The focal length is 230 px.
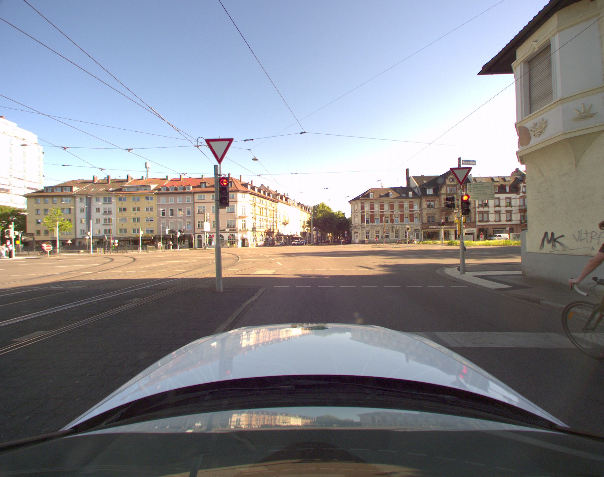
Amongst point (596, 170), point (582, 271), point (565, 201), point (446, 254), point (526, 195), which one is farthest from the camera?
point (446, 254)

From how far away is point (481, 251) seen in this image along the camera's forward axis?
20.0m

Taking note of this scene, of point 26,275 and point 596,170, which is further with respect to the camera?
point 26,275

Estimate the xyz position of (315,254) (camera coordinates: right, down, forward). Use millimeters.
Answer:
(764, 1507, 19600)

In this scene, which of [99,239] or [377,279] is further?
[99,239]

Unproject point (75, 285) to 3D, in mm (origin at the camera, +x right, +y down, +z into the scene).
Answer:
(-7763, 1597, 7612)

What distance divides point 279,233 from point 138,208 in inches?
1562

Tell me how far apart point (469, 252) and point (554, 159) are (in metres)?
15.2

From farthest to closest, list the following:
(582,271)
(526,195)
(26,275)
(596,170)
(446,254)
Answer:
(446,254), (26,275), (526,195), (596,170), (582,271)

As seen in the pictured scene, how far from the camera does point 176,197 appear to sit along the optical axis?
58.4 metres

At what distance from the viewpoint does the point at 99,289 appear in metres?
6.78

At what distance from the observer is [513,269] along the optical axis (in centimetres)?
923

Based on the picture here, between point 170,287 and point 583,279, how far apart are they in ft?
28.9

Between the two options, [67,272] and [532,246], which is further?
[67,272]

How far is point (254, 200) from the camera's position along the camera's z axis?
2473 inches

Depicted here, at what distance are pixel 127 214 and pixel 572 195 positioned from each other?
74.9 metres

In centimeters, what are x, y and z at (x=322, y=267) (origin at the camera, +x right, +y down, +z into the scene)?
(80, 150, 1132)

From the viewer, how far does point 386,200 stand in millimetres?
57470

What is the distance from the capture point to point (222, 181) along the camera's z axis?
6252mm

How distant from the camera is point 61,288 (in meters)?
7.13

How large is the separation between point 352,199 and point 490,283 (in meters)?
54.2

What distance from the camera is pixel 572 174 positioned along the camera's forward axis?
20.5 feet

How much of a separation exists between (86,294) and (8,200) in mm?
114404
